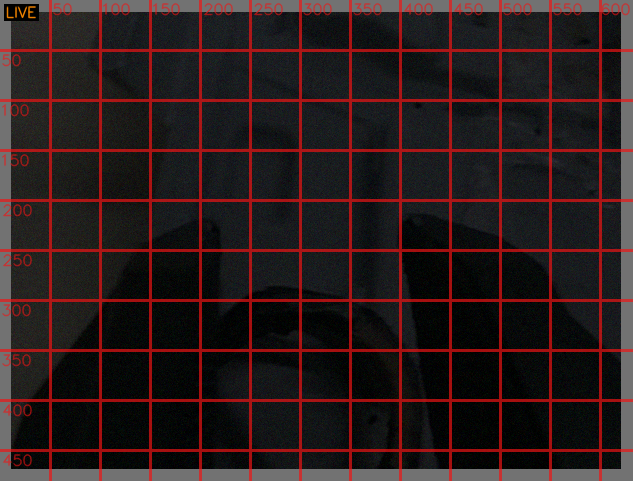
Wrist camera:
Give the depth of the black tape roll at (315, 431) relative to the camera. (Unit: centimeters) That's 13.9 centimetres.
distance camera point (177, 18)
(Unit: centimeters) Close to 15.4 centimetres.
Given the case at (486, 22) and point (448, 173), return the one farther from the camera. I'd go with the case at (486, 22).
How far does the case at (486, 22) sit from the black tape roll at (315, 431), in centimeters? Straight line: 11.3 centimetres.
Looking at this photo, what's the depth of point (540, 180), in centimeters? About 17.6 centimetres from the camera.
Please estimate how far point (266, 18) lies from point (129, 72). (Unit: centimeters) Straight line: 5.5 centimetres.
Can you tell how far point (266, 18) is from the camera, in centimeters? 17.9 centimetres.
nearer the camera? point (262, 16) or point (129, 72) Point (129, 72).
